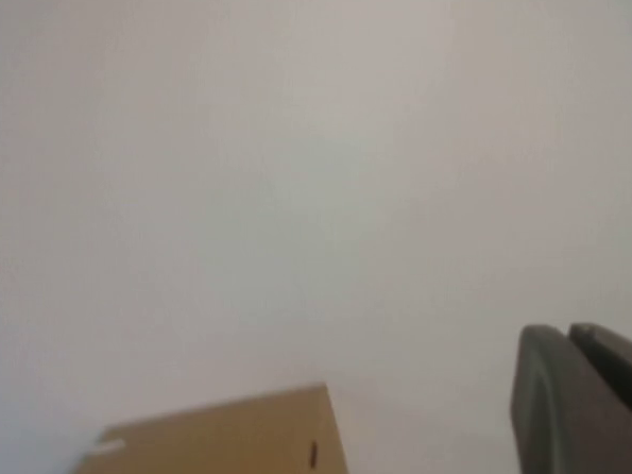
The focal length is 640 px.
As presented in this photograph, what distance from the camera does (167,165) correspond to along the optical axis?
0.708 meters

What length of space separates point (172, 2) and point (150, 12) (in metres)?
0.026

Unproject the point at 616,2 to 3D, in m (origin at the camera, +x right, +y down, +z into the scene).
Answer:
(0.307, -0.239, 0.664)

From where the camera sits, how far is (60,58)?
693 mm

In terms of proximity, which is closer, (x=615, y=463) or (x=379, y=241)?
(x=615, y=463)

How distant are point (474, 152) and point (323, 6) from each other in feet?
0.727

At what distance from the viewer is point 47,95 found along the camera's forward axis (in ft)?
2.295

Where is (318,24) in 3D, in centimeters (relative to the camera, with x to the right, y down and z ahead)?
(0.2, -22.2, 67.7)

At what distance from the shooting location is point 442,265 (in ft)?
2.372

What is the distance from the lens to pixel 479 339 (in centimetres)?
74.0

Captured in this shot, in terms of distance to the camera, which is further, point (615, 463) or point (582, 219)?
point (582, 219)

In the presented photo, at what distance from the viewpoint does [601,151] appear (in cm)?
69.3

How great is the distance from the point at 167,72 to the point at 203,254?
201 millimetres

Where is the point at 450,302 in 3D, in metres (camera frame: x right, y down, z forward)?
(0.154, 0.075, 0.732)

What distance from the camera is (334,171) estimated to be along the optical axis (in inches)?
27.76

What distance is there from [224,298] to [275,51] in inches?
10.99

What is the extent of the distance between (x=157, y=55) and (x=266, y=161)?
158 millimetres

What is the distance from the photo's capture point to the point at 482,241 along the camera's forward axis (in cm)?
71.6

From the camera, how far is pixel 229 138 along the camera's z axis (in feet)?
2.300

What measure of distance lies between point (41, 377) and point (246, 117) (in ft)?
1.295
